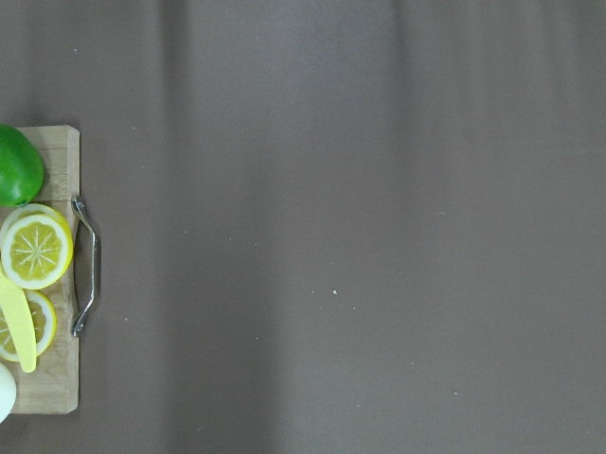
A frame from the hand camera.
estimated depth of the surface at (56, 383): 14.0 in
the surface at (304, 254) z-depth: 14.4 in
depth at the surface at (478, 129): 14.3 in
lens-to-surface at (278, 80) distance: 14.8 in
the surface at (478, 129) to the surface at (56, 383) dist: 15.9 in
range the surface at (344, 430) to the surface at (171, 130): 11.4 in
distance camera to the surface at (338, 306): 14.2 in
